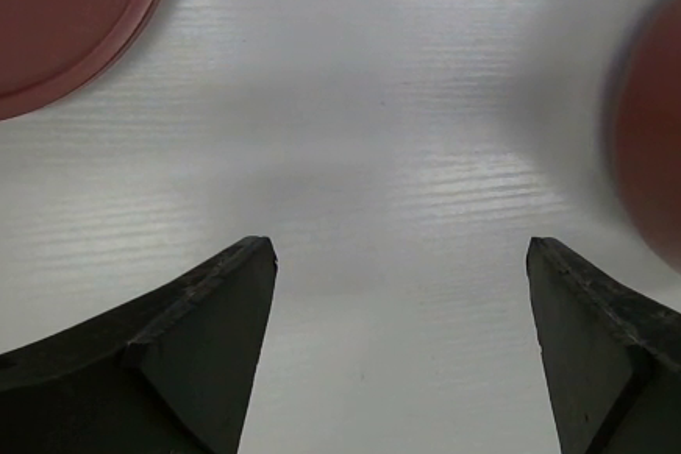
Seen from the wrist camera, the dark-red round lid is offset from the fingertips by 4.6 in left.
